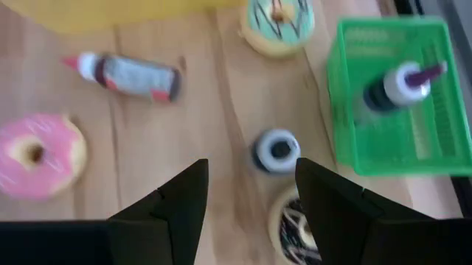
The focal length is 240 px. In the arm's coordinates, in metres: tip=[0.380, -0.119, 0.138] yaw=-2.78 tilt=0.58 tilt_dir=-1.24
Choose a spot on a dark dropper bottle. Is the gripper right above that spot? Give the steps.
Dark dropper bottle: pixel (402, 84)
Spot straight below the gripper: (242, 177)
Offset right in the picture ~ 0.116 m
Offset up in the picture ~ 0.067 m
Picture right, in the arm's axes = (cos(yaw), sin(yaw)) = (cos(-2.78), sin(-2.78)) = (-0.935, -0.354)
Picture up, in the arm's axes = (-sin(yaw), cos(yaw)) = (0.354, -0.935)
Move = offset right * picture right + offset up * picture up = 0.116 * (-0.935, -0.354) + 0.067 * (0.354, -0.935) = (-0.085, -0.104) m
Target = tip + move = (0.380, -0.119) + (-0.085, -0.104) = (0.295, -0.223) m
Length of the move = sqrt((-0.085)**2 + (-0.104)**2) = 0.134 m
Lined up (within 0.02 m)? 0.134 >= 0.02, so no
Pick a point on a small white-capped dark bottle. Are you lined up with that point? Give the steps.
Small white-capped dark bottle: pixel (276, 150)
Spot straight below the gripper: (242, 177)
Offset right in the picture ~ 0.018 m
Offset up in the picture ~ 0.016 m
Picture right, in the arm's axes = (cos(yaw), sin(yaw)) = (cos(-2.78), sin(-2.78)) = (-0.935, -0.354)
Picture up, in the arm's axes = (-sin(yaw), cos(yaw)) = (0.354, -0.935)
Move = offset right * picture right + offset up * picture up = 0.018 * (-0.935, -0.354) + 0.016 * (0.354, -0.935) = (-0.011, -0.021) m
Target = tip + move = (0.380, -0.119) + (-0.011, -0.021) = (0.369, -0.140) m
Length of the move = sqrt((-0.011)**2 + (-0.021)**2) = 0.024 m
Lined up (within 0.02 m)? 0.024 >= 0.02, so no
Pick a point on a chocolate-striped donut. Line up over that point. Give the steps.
Chocolate-striped donut: pixel (296, 228)
Spot straight below the gripper: (242, 177)
Offset right in the picture ~ 0.049 m
Offset up in the picture ~ -0.046 m
Picture right, in the arm's axes = (cos(yaw), sin(yaw)) = (cos(-2.78), sin(-2.78)) = (-0.935, -0.354)
Picture up, in the arm's axes = (-sin(yaw), cos(yaw)) = (0.354, -0.935)
Move = offset right * picture right + offset up * picture up = 0.049 * (-0.935, -0.354) + (-0.046) * (0.354, -0.935) = (-0.062, 0.026) m
Target = tip + move = (0.380, -0.119) + (-0.062, 0.026) = (0.318, -0.093) m
Length of the move = sqrt((-0.062)**2 + 0.026**2) = 0.067 m
Already lined up (within 0.02 m)? 0.067 >= 0.02, so no
